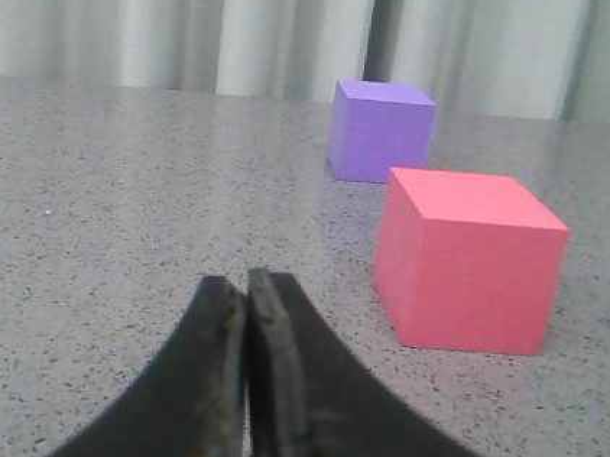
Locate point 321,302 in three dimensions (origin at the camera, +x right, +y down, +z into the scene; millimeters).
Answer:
(8, 35, 340)

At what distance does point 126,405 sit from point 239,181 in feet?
1.313

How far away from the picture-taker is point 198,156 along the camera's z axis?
1.678ft

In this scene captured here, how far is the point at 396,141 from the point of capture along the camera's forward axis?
492mm

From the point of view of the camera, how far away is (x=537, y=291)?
31.0cm

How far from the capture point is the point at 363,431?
0.246 ft

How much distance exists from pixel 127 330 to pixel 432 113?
0.276m

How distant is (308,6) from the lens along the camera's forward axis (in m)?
0.699

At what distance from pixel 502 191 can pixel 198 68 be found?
0.466 meters

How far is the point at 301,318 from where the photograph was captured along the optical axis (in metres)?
0.105

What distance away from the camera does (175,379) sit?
0.085 m

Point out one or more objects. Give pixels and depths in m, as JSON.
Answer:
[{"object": "red-pink cube", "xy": [470, 259], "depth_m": 0.300}, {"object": "purple cube", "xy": [380, 129], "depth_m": 0.487}]

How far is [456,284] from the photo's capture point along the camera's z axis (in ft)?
1.000

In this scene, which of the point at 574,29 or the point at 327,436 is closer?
the point at 327,436

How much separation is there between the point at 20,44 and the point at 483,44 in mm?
469

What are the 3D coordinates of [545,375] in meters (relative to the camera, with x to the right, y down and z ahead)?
(0.098, 0.059, 0.310)

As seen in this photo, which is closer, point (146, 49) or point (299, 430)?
point (299, 430)

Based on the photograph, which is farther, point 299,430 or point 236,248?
point 236,248
